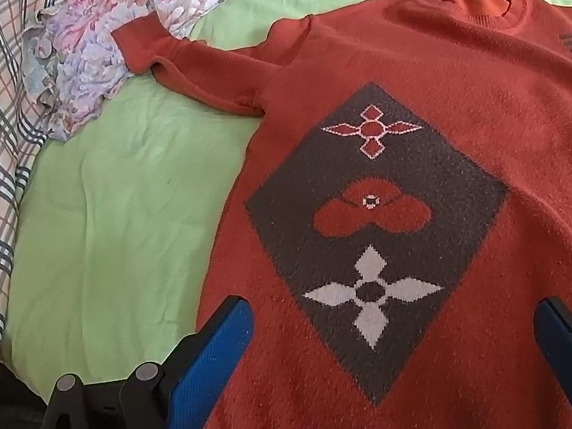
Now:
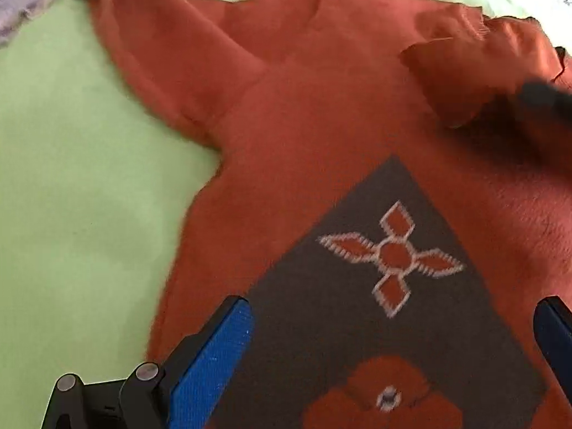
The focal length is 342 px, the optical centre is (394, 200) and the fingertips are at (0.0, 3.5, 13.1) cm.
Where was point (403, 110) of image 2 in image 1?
[375, 59]
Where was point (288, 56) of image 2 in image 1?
[295, 58]
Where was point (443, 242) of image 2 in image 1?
[405, 116]
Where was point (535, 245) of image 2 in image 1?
[489, 108]
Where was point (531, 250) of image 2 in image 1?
[485, 111]
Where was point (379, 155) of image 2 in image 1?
[359, 84]
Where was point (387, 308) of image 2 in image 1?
[369, 155]
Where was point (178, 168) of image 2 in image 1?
[240, 132]
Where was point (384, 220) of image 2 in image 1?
[363, 114]
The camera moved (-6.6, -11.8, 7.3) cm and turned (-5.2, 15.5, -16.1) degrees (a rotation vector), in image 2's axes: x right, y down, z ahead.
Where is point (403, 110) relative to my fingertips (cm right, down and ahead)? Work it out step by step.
Match in image 1: (375, 59)
Lens distortion: too large to triangulate
Estimated depth ~ 21.9 cm
Right of the camera = (x - centre x) * depth / focal length = (403 - 394) * 21.9 / 342 = 0.6 cm
Down from the camera = (y - centre y) * depth / focal length = (110 - 200) * 21.9 / 342 = -5.8 cm
From the fingertips = (right, down, depth) - fingertips = (0.6, -5.8, 21.9) - (0.0, 3.5, 13.1) = (0.6, -9.3, 8.8) cm
Would closing now pinch that exact spot? no
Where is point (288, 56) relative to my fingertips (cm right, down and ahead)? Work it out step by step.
Match in image 1: (295, 58)
Lens distortion: too large to triangulate
Estimated depth ~ 20.9 cm
Right of the camera ~ -7.1 cm
Down from the camera ~ -9.8 cm
From the fingertips = (right, down, depth) - fingertips = (-7.1, -9.8, 20.9) - (0.0, 3.5, 13.1) = (-7.1, -13.3, 7.8) cm
Would closing now pinch that exact spot? no
